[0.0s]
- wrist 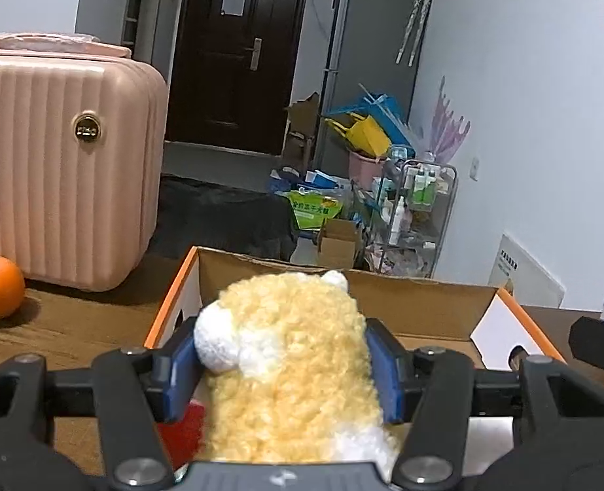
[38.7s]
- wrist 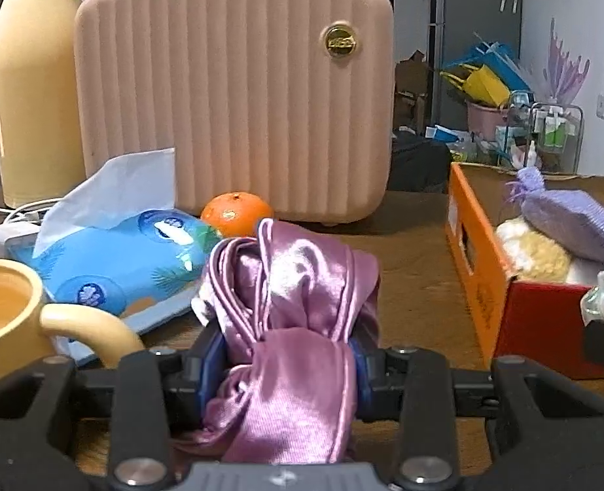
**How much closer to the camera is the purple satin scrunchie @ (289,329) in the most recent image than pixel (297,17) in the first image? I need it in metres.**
4.21 metres

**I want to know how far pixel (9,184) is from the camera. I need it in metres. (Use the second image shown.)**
0.50 metres

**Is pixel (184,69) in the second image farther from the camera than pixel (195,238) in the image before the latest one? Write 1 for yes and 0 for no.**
0

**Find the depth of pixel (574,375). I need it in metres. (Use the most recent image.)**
0.26 metres

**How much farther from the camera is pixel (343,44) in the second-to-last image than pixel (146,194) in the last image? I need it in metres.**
2.46 metres

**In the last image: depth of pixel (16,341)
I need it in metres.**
0.19 metres

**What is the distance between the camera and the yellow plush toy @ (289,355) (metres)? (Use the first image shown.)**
0.12 metres

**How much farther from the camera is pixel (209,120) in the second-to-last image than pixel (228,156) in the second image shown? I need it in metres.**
4.24 metres

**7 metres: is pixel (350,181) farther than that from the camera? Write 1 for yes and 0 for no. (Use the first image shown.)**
0

